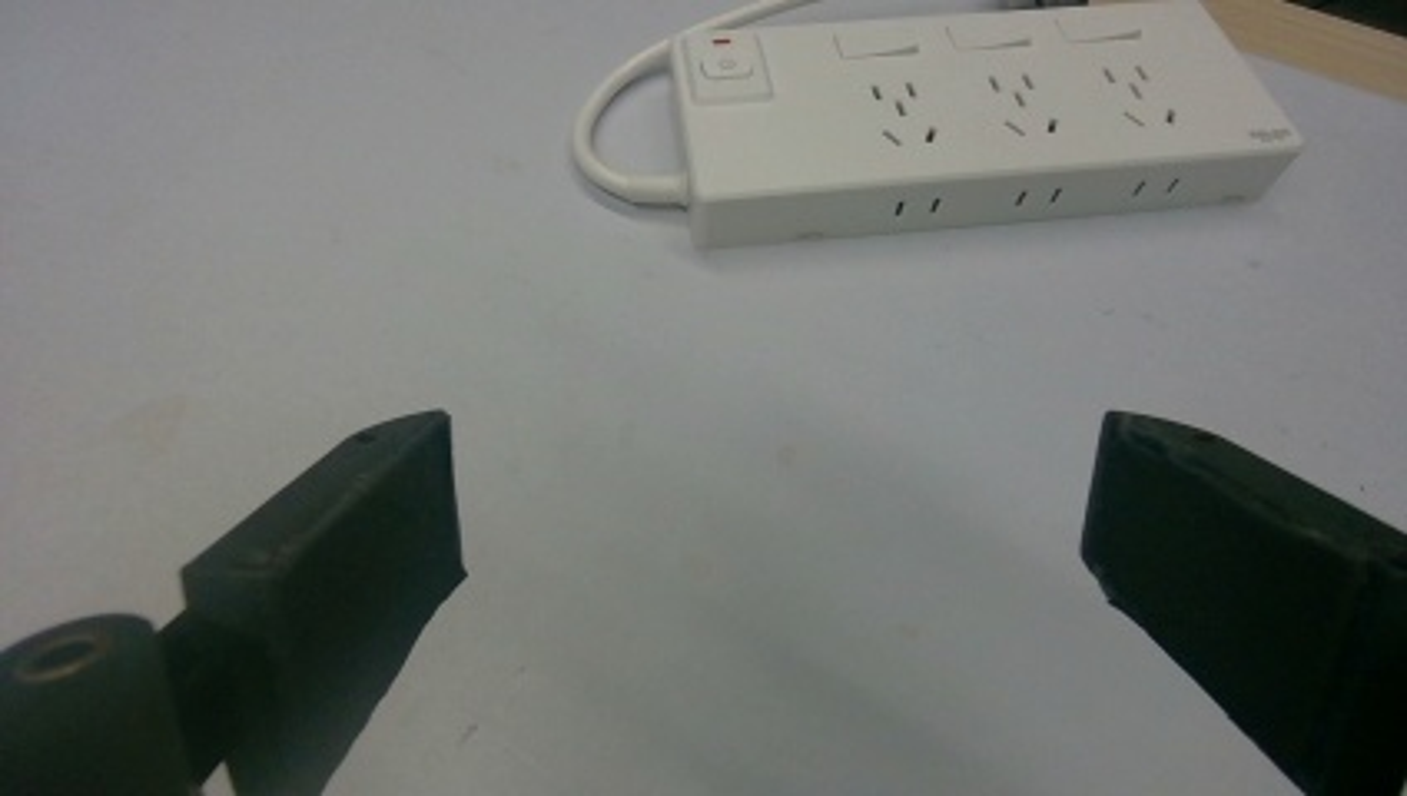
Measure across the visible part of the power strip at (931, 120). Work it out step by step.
Real span ≈ 21.0 cm
Opposite edges: (684, 140), (1266, 94)
Apparent span = √((1266 - 684)² + (140 - 94)²) = 584 px
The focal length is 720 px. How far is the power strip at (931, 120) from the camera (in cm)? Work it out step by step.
Distance from the camera = focal length · real span / apparent span = 720 · 21.0 / 584 = 25.9 cm
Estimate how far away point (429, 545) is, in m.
0.087
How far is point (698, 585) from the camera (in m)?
0.194
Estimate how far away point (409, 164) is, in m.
0.268
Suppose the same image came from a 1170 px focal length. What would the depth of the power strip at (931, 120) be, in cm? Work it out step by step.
Distance from the camera = focal length · real span / apparent span = 1170 · 21.0 / 584 = 42.1 cm
